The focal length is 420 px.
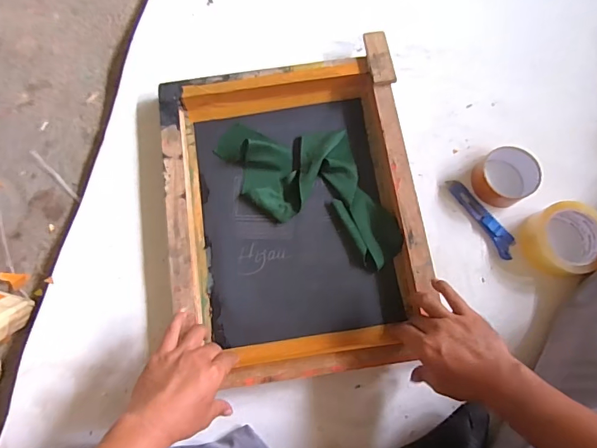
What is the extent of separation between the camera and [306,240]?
62.9cm

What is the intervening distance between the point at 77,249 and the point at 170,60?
33.4 centimetres

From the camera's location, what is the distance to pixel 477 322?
0.495 metres

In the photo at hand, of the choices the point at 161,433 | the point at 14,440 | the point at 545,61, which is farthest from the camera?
the point at 545,61

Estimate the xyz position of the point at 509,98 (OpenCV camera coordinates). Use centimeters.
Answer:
(33.9, -20.3, 68.2)

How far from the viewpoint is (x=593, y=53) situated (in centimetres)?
68.7

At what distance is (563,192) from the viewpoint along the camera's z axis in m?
0.643

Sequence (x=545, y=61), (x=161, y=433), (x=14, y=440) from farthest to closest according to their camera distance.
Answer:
1. (x=545, y=61)
2. (x=14, y=440)
3. (x=161, y=433)

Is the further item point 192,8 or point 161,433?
point 192,8

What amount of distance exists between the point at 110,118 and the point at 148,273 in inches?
10.43

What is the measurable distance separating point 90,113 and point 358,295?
0.530m

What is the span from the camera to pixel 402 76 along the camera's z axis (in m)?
0.700

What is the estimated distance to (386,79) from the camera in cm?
64.1

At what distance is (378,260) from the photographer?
60.5 cm

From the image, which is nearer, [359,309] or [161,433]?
[161,433]

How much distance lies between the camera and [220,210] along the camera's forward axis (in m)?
0.642

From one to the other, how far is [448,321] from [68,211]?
571 millimetres

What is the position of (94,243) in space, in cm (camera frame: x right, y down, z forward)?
(-30.6, 3.0, 63.6)

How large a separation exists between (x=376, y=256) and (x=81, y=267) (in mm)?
433

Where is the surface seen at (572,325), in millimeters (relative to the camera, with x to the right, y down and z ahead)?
(349, 129, 539)

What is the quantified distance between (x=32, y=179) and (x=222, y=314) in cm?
37.5

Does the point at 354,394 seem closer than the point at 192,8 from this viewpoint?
Yes

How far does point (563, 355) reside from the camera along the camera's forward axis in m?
0.527
